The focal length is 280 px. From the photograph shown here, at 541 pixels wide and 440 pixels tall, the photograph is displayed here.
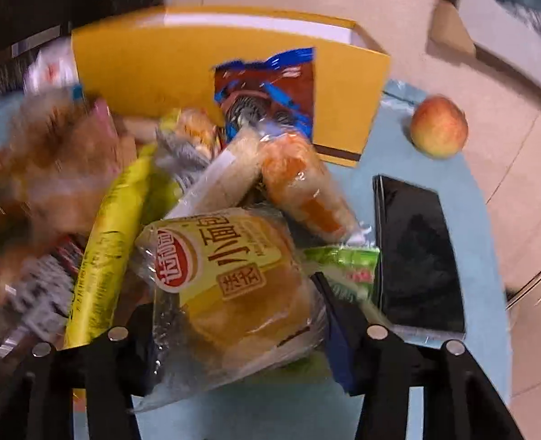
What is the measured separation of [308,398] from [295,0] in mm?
595

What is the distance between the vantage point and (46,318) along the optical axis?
108mm

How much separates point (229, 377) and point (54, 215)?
12.7 centimetres

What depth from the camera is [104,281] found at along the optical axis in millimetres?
113

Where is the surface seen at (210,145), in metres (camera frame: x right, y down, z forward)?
(-0.041, -0.052, 0.185)

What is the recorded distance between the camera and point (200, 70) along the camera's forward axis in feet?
0.71

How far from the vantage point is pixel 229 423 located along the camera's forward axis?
11.7 centimetres

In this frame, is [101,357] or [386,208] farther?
[386,208]

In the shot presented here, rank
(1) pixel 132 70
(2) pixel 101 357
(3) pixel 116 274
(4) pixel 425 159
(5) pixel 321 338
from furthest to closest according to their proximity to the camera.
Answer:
(4) pixel 425 159
(1) pixel 132 70
(3) pixel 116 274
(5) pixel 321 338
(2) pixel 101 357

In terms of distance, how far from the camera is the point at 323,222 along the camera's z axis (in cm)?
17.0

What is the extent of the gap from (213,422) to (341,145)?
245 mm

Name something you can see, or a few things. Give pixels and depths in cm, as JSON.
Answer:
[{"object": "bread packet", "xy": [238, 275], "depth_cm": 9.9}, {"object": "dark phone", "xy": [417, 252], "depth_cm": 19.6}, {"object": "round table", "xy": [475, 195], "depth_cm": 26.8}, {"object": "yellow cardboard box", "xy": [171, 62], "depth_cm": 21.4}]

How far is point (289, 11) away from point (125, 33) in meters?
0.26

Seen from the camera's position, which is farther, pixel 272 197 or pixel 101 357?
pixel 272 197

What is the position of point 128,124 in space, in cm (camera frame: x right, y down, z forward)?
(-14.0, -9.4, 23.9)

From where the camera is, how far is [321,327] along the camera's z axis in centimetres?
9.3

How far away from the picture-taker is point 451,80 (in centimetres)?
42.8

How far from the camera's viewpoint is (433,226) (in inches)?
8.53
